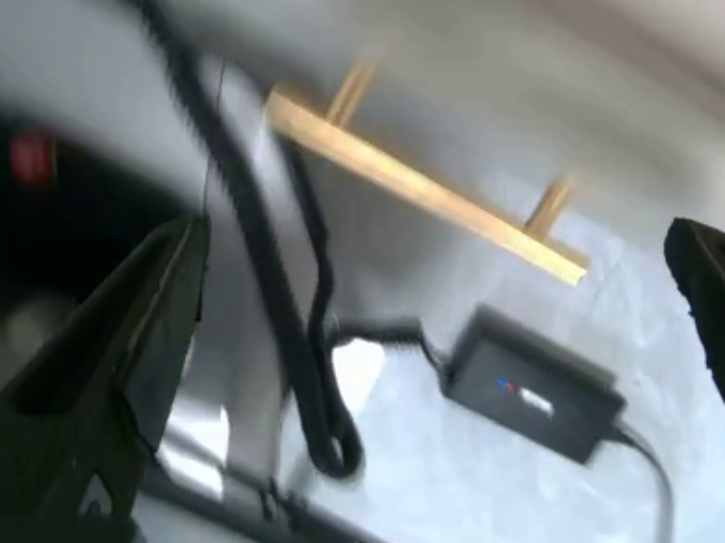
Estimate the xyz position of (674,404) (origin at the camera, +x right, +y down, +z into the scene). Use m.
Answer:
(0.399, 0.171, 0.759)

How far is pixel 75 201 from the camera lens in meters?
0.464

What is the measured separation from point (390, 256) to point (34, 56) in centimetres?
41.0

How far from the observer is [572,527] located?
0.819 m

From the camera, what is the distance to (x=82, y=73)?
435 mm

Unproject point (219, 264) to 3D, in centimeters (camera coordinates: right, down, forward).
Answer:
(-10.8, -0.6, 46.7)

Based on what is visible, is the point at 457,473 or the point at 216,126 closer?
the point at 216,126

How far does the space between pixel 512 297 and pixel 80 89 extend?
503 millimetres

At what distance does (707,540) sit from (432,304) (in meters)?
0.519

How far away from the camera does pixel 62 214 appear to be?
0.468 metres

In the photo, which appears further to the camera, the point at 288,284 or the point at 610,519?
the point at 610,519

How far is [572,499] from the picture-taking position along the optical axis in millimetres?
805

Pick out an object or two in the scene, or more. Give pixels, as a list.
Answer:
- gold drawer handle (427,188)

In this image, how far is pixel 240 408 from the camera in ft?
1.662

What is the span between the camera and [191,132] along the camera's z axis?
17.35 inches

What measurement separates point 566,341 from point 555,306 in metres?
0.050

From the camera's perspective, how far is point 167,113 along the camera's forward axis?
43.8 cm
